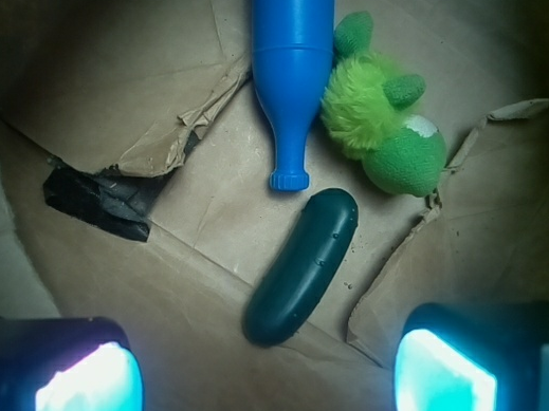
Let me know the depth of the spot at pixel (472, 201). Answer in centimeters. It's roughly 17.0 cm from the lens.
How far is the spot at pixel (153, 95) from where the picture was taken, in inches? Maybe 6.0 in.
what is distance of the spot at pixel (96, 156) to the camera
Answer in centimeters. About 14.5 cm.
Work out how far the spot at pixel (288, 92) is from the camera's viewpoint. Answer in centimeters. The depth is 13.9 cm.
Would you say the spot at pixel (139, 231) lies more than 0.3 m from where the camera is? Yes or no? no
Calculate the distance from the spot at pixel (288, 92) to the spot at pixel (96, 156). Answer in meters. About 0.086 m apart.
